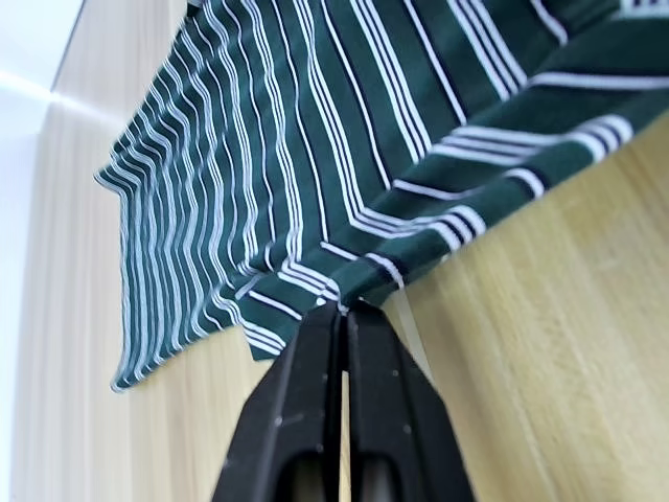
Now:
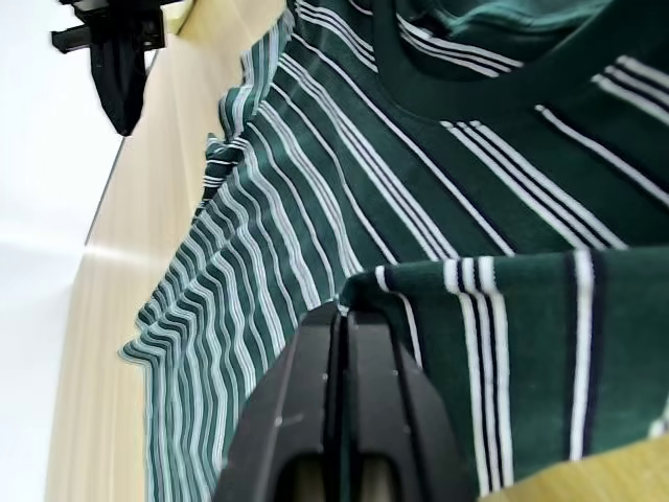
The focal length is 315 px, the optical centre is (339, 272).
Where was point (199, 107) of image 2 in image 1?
out of view
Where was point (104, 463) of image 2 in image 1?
[81, 283]
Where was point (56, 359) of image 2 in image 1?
[28, 206]
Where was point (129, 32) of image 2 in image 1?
out of view
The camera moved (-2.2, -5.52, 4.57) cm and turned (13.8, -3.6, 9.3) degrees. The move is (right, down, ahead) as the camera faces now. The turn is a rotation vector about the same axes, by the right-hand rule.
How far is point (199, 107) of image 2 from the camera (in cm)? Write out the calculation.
Same point in image 1: out of view, so can't triangulate
Estimated depth ≈ 38.6 cm
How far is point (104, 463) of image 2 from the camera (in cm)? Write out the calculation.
Same point in image 1: (81, 283)
Lens distortion: small
With the camera's turn undone = (81, 283) rotated by (-13.8, 3.6, -9.3) degrees = (111, 399)
Shift in y = 399 - 463 = -64 px
Pixels from centre = 399 - 272 = 127 px
Depth = (focal length · move down - pixels from centre · move ahead) / shift = (315 · (-5.52) - 127 · 4.57) / (-64) = (-1738.8 - 580.39) / (-64) = -2319.19 / (-64) = 36.2 cm
